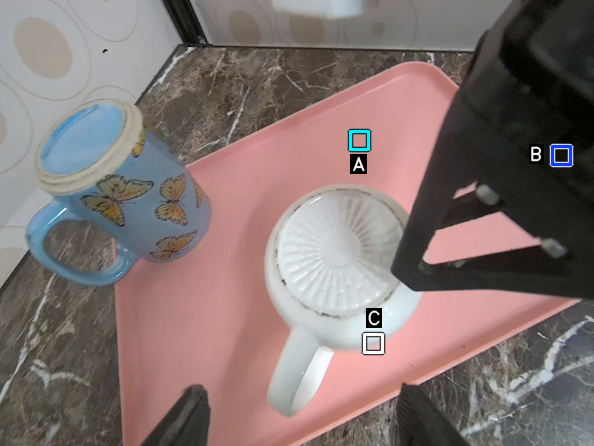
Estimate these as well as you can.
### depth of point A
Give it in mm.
approximately 312 millimetres

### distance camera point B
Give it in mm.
approximately 60 millimetres

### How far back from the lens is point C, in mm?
approximately 149 millimetres

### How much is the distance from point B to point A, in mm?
approximately 261 millimetres

